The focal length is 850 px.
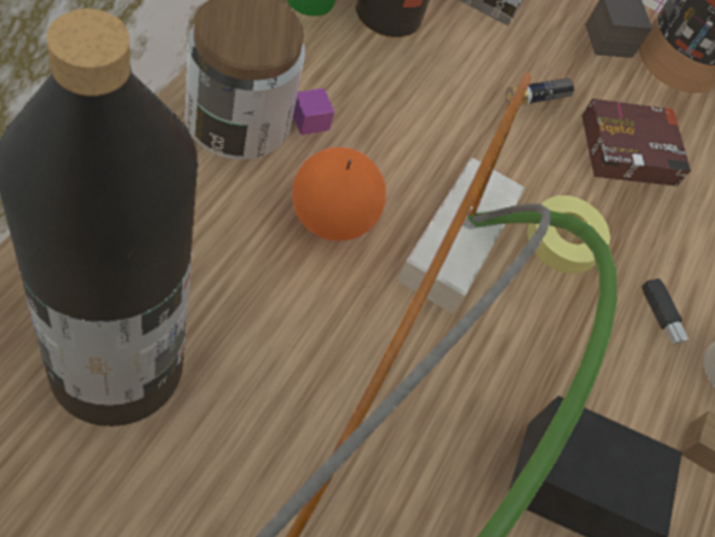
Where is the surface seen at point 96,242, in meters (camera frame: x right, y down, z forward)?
(-0.112, -0.011, 0.368)

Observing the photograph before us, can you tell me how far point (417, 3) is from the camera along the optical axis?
2.476 ft

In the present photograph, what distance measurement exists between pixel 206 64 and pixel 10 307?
0.21m

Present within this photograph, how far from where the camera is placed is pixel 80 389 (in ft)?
1.69

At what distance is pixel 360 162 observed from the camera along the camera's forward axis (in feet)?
2.07

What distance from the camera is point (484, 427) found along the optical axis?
0.62 meters

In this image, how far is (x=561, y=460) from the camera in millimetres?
554

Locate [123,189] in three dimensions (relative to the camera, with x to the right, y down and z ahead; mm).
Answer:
(-98, -33, 359)

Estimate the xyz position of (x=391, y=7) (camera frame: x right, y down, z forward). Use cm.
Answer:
(3.1, -23.4, 75.5)

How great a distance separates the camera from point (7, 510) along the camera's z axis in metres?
0.53

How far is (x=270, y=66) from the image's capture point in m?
0.60

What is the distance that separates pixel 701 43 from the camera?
78.4 cm

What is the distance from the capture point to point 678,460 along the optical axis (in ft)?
1.87
